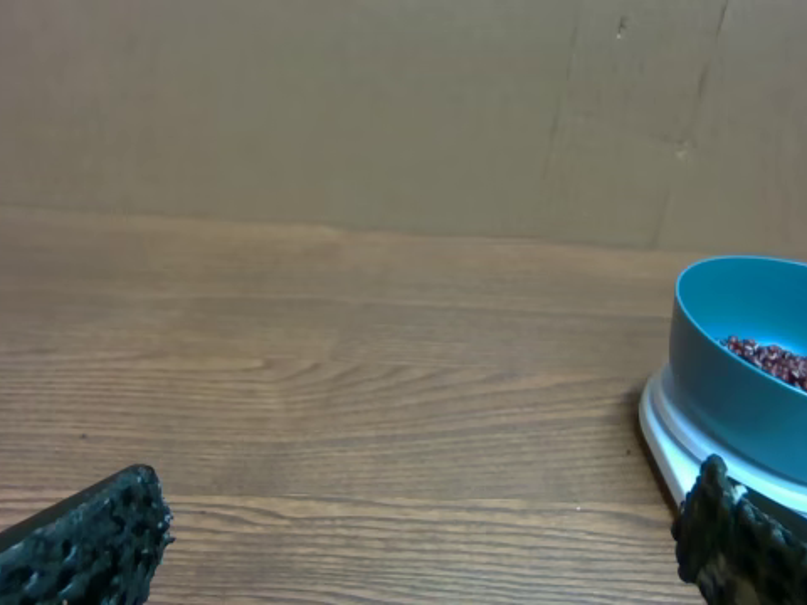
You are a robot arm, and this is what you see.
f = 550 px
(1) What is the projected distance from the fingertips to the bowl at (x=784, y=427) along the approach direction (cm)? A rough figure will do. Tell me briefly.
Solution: 14 cm or so.
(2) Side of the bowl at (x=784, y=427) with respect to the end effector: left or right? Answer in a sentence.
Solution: The answer is right.
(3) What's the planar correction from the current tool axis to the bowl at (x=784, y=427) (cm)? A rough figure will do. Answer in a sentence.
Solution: Move the gripper 17 cm to the right and 9 cm down.
